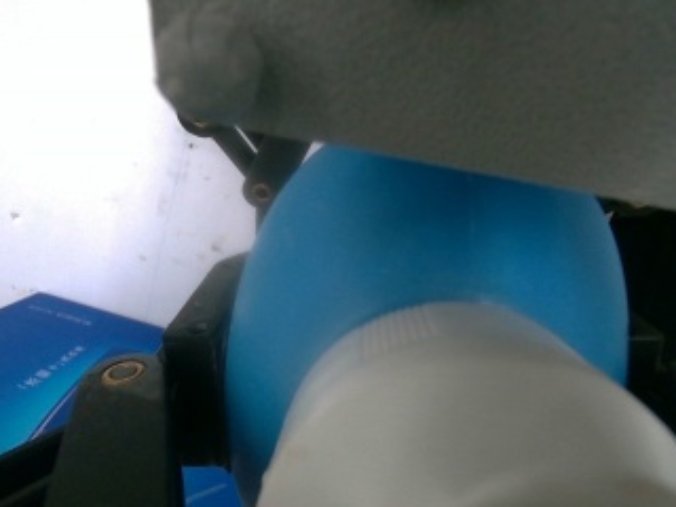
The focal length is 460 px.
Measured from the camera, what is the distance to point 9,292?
0.36 metres

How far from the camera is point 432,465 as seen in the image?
4.5cm

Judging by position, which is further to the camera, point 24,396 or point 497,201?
point 24,396

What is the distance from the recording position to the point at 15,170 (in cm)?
33.8

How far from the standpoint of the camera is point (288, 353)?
0.08 meters

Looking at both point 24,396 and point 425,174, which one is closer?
point 425,174

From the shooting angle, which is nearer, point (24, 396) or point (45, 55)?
point (24, 396)

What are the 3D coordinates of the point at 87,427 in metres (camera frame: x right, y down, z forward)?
(-0.036, 0.025, 0.066)

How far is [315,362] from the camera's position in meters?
0.07

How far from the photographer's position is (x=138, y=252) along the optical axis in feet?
1.15

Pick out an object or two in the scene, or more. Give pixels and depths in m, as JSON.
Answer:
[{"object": "ribbed white plastic cap", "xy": [484, 412], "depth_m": 0.050}]

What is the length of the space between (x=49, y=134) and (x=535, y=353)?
0.37 metres

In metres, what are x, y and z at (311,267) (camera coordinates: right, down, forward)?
(-0.005, 0.002, 0.079)

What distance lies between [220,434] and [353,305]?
0.04 m

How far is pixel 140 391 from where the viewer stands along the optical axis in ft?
0.25

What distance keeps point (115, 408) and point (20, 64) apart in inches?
13.79

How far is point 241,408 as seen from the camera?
0.277ft

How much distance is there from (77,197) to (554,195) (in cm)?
35.0
